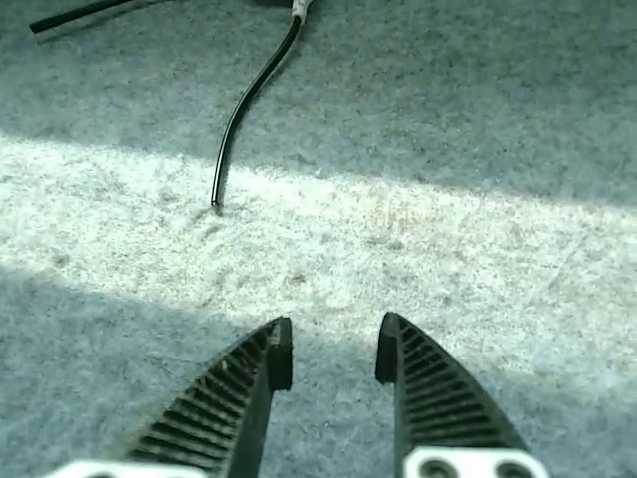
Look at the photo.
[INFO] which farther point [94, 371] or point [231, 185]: point [231, 185]
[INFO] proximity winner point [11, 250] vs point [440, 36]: point [11, 250]
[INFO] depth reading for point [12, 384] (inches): 6.4
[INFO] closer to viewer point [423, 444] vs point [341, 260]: point [423, 444]
